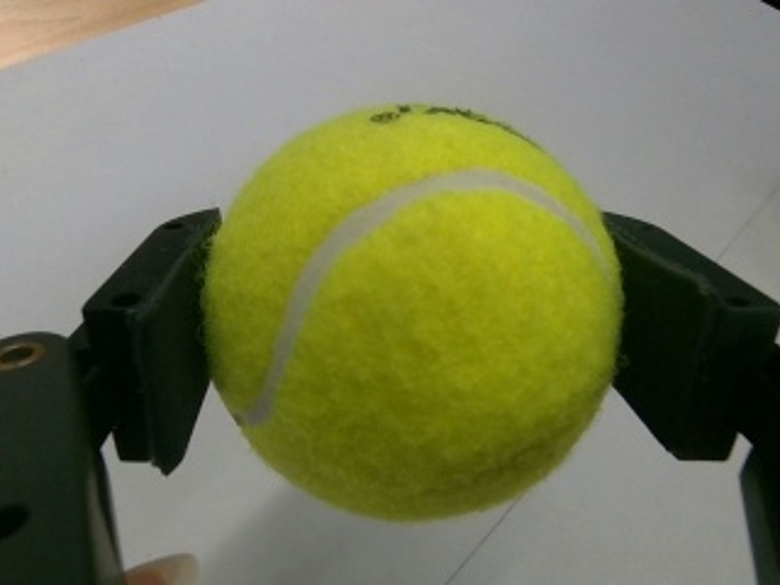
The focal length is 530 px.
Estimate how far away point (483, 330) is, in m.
0.067
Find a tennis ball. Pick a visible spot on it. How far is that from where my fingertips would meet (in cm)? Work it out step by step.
Where the fingertips would meet: pixel (391, 269), depth ≈ 10.8 cm
Tennis ball: pixel (413, 293), depth ≈ 6.6 cm
Ahead = object depth - fingertip depth = 6.6 - 10.8 = -4.2 cm
Right of the fingertips ≈ 0.1 cm
Down from the fingertips ≈ 0.5 cm
Total distance = sqrt(ahead^2 + right^2 + down^2) = sqrt((-4.2)^2 + 0.1^2 + 0.5^2) = 4.2 cm
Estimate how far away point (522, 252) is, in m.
0.069
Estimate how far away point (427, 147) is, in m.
0.073
